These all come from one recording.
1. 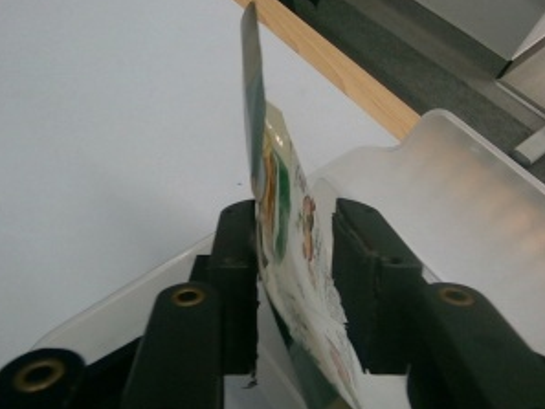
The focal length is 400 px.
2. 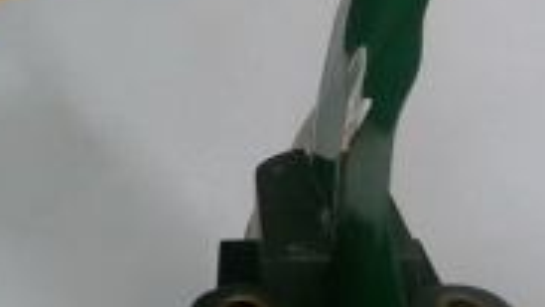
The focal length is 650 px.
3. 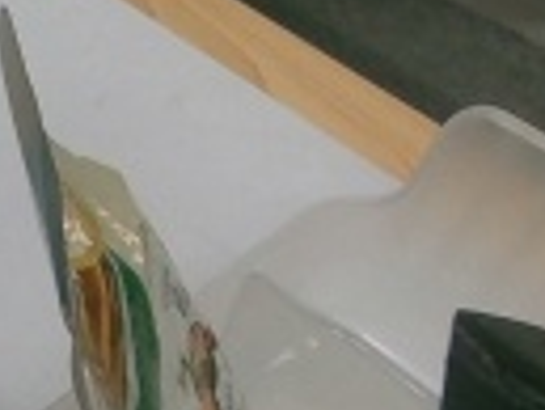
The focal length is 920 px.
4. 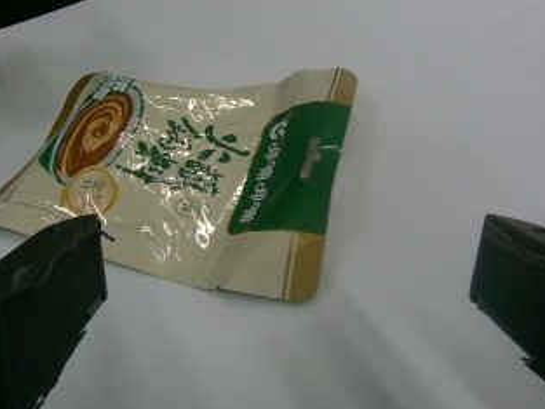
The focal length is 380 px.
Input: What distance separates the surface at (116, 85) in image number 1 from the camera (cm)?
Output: ~31.0 centimetres
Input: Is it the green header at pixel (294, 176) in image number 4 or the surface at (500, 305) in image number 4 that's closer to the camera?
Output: the surface at (500, 305) in image number 4
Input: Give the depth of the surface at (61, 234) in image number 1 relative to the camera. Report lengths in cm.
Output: ~23.7 centimetres
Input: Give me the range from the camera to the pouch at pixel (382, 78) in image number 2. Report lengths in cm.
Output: ~7.8 centimetres
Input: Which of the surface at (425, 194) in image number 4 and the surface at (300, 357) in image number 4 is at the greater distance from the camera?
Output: the surface at (425, 194) in image number 4
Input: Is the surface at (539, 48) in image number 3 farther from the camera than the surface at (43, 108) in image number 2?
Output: yes
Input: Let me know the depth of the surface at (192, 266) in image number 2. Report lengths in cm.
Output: ~28.4 centimetres
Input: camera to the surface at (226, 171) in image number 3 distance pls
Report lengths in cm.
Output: ~34.7 centimetres
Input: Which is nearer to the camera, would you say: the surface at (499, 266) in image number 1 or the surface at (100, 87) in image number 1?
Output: the surface at (499, 266) in image number 1
